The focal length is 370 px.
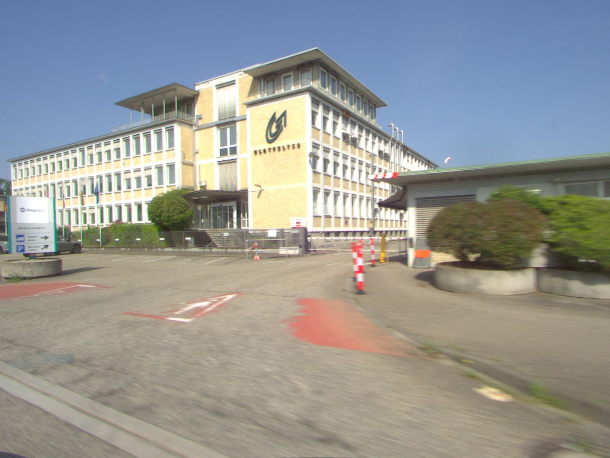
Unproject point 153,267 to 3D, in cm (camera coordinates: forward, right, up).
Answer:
(1676, -670, -164)

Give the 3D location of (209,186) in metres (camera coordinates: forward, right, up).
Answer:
(36.72, -9.21, 4.01)

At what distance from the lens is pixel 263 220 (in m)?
31.0

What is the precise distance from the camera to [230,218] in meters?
34.6

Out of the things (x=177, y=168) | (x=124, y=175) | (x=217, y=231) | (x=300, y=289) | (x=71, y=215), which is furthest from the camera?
(x=71, y=215)

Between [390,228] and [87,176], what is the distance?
35.8m

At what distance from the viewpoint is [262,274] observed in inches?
516

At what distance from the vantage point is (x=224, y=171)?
35.9 metres

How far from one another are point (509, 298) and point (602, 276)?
1.73 m

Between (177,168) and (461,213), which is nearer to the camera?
(461,213)

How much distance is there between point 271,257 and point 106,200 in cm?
2960

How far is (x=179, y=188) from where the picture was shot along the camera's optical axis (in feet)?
117

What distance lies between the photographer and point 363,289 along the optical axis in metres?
8.87

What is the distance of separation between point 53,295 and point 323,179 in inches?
891

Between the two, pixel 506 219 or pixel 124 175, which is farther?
pixel 124 175

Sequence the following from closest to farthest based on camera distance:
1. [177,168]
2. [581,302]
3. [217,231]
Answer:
[581,302], [217,231], [177,168]

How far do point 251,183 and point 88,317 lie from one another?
2517 cm

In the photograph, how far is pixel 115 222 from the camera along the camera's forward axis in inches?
1522

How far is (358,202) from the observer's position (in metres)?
35.8

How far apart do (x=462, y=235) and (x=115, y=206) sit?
4093cm

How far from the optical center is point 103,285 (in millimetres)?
11284

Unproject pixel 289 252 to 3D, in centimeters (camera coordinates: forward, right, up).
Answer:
(2247, -91, -135)

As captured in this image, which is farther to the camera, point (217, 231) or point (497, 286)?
point (217, 231)
